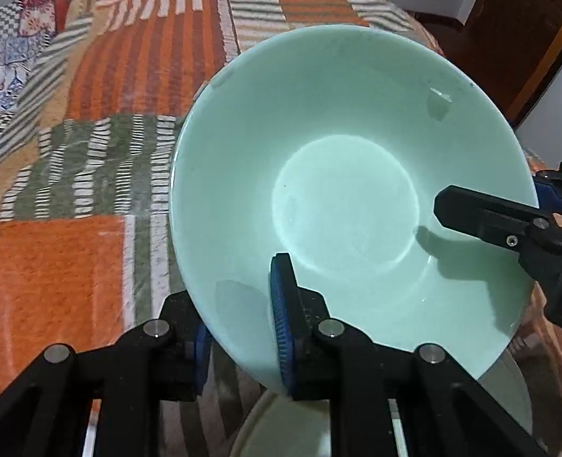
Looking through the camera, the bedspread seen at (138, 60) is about 29.5 cm away.
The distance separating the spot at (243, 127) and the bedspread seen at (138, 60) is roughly 26.0 cm.
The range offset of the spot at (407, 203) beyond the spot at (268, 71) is 3.5 cm.
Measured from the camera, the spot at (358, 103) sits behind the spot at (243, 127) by 2.3 cm.
